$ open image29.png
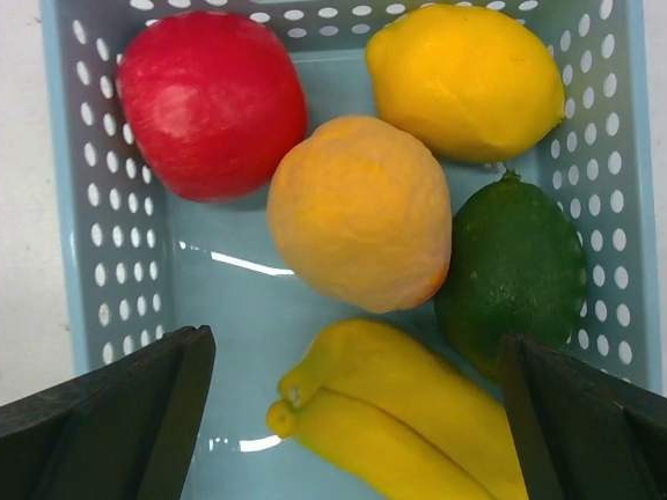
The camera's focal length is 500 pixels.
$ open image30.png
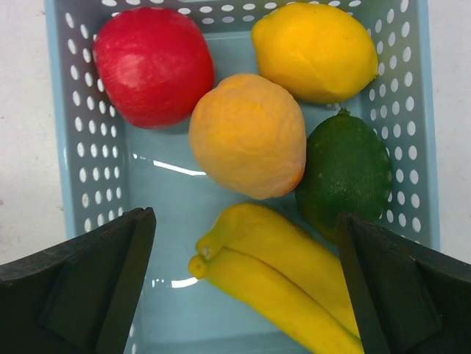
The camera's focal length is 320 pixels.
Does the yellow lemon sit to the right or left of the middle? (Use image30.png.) Right
